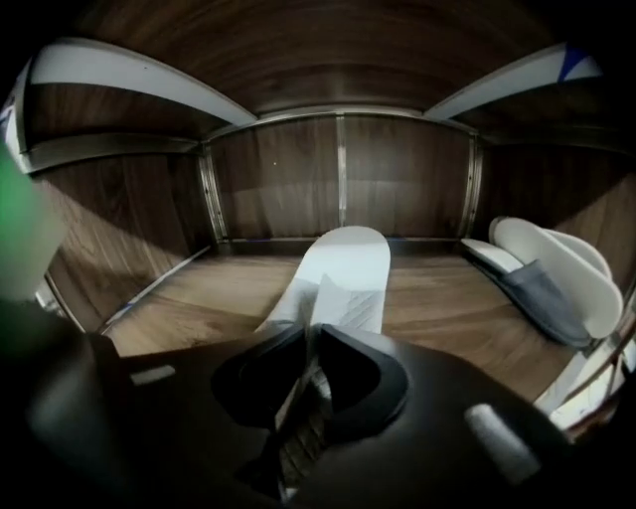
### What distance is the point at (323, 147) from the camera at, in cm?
29.6 cm from the camera.

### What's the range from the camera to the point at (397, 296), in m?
It's 0.163 m away.

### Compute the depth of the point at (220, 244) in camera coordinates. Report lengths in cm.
The point at (220, 244) sits about 39.7 cm away.

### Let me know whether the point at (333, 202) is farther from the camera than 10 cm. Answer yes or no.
Yes

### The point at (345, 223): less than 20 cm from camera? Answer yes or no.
No

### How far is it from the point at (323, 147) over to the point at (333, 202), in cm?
12.7 cm

